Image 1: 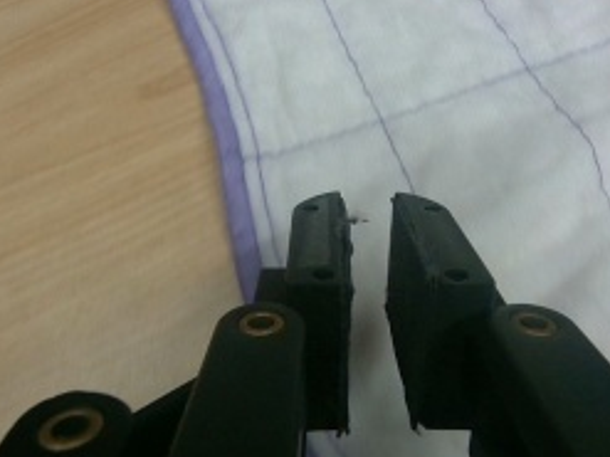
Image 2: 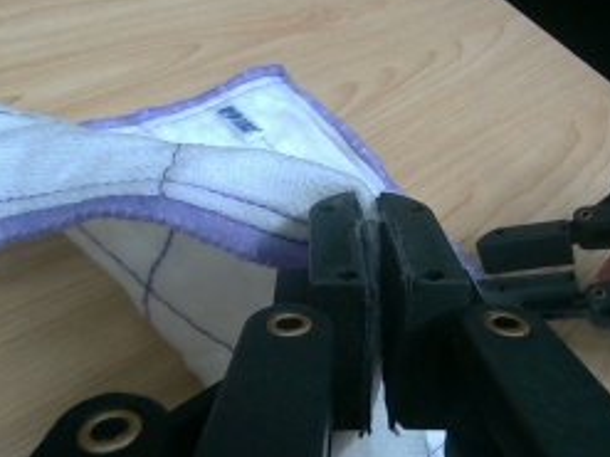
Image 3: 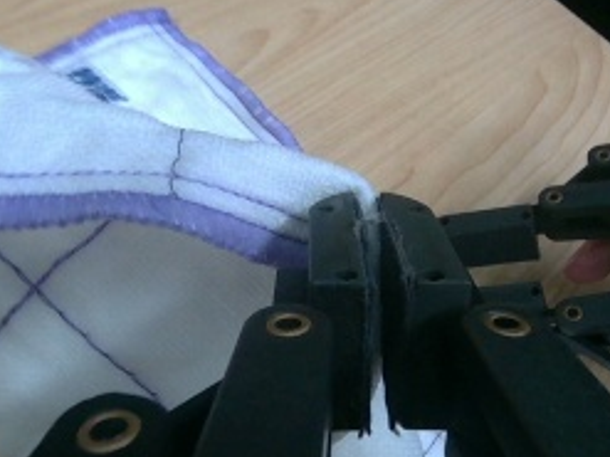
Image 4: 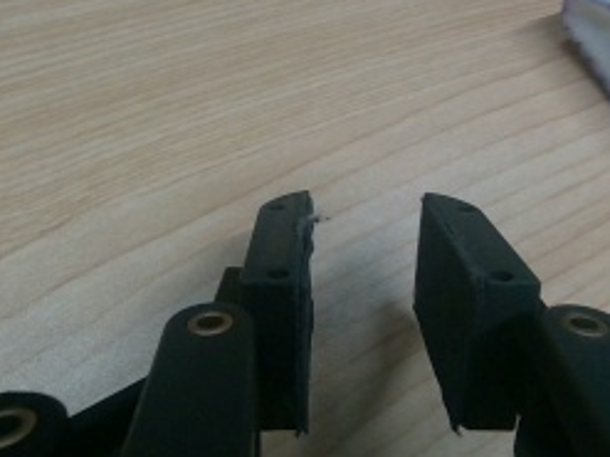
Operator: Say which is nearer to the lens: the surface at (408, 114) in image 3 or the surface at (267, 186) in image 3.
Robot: surface at (267, 186) in image 3
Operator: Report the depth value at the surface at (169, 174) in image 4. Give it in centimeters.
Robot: 12.7
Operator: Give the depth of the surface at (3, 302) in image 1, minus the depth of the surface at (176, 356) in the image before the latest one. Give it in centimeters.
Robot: -2.1
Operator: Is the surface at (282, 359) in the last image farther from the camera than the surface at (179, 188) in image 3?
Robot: no
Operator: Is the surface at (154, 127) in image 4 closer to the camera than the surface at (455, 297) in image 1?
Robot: no
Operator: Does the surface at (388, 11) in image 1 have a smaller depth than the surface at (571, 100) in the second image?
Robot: yes
